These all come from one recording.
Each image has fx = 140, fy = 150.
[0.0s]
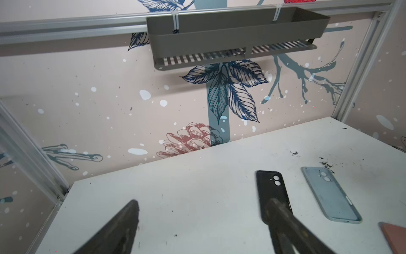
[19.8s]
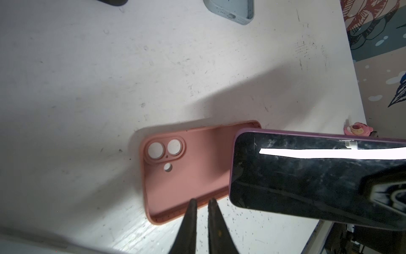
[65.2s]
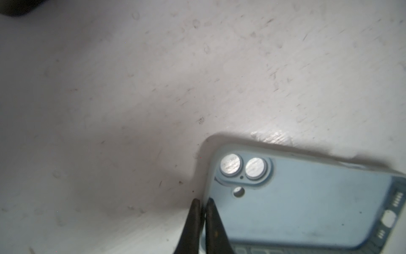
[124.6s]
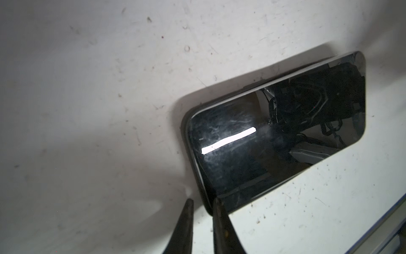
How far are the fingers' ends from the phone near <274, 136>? Right now, the phone near <274, 136> is 6.8 centimeters from the gripper tips.
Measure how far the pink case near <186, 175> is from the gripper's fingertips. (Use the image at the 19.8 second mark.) From the end effector fingertips to the pink case near <186, 175> it is 5.3 centimeters.
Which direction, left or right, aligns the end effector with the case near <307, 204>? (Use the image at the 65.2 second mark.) Relative to the gripper, the case near <307, 204> is on the right.
